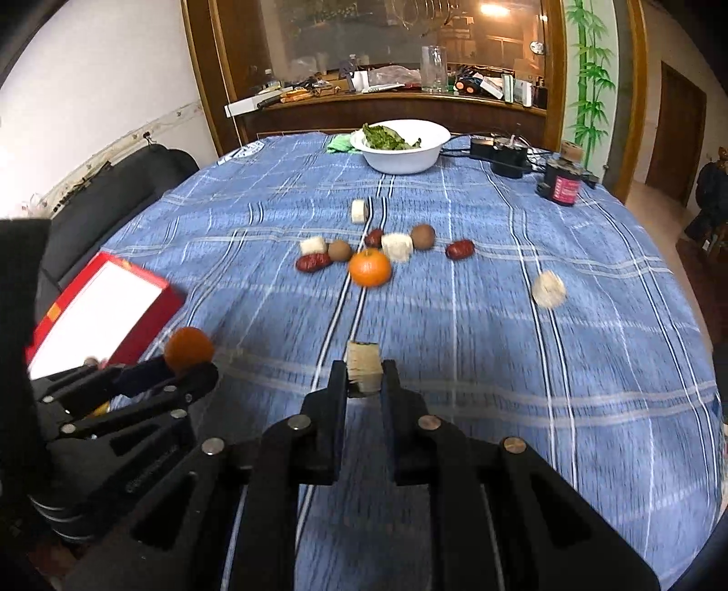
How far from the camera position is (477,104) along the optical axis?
21.37 inches

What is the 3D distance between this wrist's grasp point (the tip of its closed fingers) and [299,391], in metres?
0.06

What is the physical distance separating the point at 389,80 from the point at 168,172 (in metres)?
1.02

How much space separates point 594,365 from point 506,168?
31.9cm

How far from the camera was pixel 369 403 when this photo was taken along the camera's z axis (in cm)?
15.7

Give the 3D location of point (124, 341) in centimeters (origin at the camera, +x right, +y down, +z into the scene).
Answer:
(-20.4, 3.5, 17.6)

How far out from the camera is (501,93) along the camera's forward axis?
51.3 cm

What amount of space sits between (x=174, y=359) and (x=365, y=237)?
0.19m

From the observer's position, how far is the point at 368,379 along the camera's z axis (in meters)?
0.11

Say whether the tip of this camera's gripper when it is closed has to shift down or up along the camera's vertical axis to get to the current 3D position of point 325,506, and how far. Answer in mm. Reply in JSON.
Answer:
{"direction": "down", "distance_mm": 71}

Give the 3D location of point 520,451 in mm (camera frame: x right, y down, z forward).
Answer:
(44, 42, 60)

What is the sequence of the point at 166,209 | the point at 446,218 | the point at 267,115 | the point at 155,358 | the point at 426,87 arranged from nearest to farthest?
the point at 155,358 < the point at 446,218 < the point at 166,209 < the point at 426,87 < the point at 267,115

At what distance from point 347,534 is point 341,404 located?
0.09 meters

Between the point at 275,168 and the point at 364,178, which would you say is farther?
the point at 275,168

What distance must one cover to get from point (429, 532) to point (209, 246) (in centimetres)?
34.3

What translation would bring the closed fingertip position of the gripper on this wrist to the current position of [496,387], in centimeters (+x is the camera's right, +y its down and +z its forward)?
(8.1, 1.6, 2.0)

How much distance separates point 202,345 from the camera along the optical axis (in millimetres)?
158

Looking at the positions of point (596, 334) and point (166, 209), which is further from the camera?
point (166, 209)

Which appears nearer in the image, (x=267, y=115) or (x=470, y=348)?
(x=470, y=348)

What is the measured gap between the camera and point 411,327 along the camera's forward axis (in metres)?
0.19

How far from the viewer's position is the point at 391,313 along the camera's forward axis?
20.1 centimetres

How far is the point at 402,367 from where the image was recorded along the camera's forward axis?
17.0cm

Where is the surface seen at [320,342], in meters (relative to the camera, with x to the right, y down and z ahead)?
(-0.028, 0.029, 0.192)

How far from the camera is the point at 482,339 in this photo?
0.17m

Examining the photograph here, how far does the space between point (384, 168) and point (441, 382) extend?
31.6cm

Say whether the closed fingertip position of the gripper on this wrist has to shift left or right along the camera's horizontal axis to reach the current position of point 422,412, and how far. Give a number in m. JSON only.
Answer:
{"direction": "right", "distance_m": 0.019}

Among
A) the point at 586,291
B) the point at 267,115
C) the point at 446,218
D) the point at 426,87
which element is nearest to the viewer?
the point at 586,291
